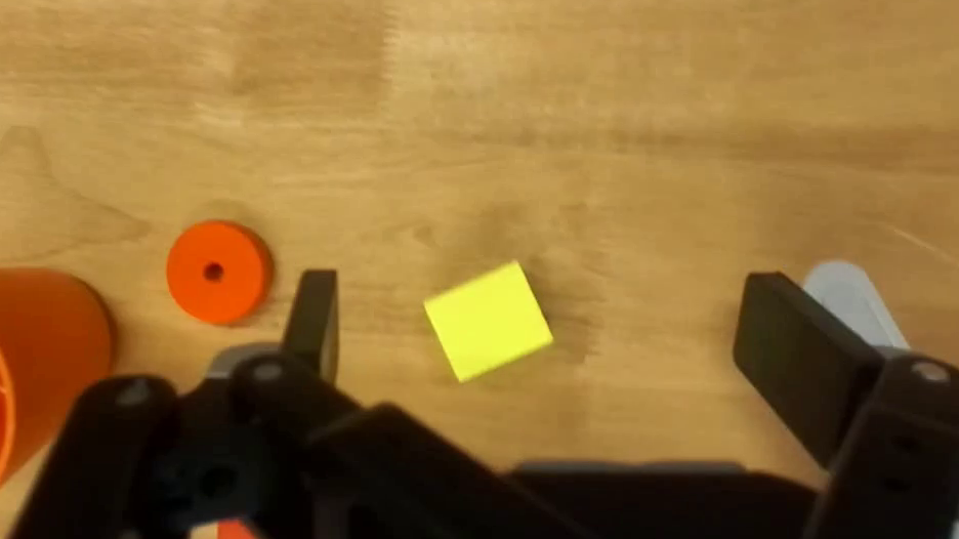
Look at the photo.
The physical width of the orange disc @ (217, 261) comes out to 38 mm.
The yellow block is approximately 34 mm in width.
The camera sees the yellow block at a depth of 243 mm.
